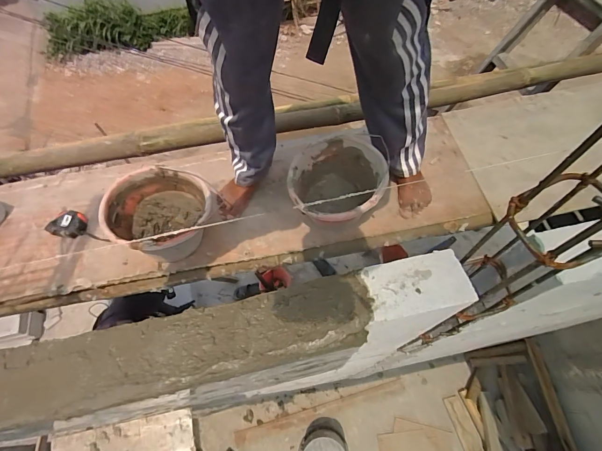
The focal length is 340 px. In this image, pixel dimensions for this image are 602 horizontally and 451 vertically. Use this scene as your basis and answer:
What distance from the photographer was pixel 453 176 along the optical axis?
1.063 m

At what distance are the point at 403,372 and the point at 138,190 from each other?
2368 millimetres

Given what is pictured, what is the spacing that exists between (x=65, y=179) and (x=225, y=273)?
1.889ft

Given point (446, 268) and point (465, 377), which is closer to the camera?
point (446, 268)

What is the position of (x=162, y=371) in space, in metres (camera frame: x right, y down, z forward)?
(-0.167, 0.176, 0.415)

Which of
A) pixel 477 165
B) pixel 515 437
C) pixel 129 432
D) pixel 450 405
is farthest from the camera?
pixel 450 405

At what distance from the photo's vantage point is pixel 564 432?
2.037m

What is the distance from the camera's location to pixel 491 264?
22.14 inches

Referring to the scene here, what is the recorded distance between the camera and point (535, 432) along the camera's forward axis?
205.1cm

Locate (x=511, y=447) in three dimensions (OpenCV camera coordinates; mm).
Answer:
(1302, 1374, 2132)

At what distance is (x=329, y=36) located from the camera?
1.768 feet

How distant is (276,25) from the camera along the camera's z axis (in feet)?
2.048

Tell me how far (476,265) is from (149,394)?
0.522 metres

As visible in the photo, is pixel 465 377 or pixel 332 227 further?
pixel 465 377

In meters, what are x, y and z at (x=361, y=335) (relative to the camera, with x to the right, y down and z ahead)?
(0.076, 0.139, 0.432)

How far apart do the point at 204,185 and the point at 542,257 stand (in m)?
0.717

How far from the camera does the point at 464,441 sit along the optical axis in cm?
225.8

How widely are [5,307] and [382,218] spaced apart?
103.1cm

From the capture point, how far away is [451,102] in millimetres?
1320

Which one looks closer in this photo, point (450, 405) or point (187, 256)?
point (187, 256)

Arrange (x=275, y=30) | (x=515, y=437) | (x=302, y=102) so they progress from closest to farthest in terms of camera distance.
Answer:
(x=275, y=30) → (x=302, y=102) → (x=515, y=437)

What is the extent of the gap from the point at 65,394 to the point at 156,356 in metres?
0.111

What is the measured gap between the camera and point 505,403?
2.301 meters
